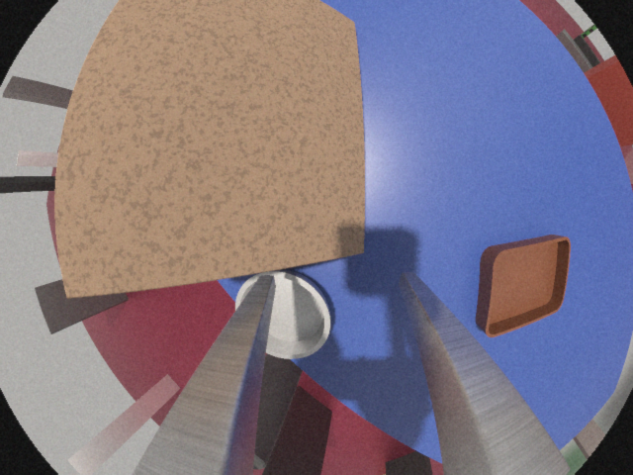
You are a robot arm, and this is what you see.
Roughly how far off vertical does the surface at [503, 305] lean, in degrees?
90°
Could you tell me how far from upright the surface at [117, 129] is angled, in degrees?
41°
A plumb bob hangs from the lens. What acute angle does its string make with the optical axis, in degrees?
12°
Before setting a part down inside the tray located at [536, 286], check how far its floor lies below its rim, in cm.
1.5 centimeters
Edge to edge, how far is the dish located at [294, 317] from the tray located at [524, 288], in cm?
11.2 centimeters
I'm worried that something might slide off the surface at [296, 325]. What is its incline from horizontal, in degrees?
0°
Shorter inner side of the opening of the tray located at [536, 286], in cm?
6.2 centimeters
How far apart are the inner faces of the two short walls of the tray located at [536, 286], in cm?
9.4 centimeters
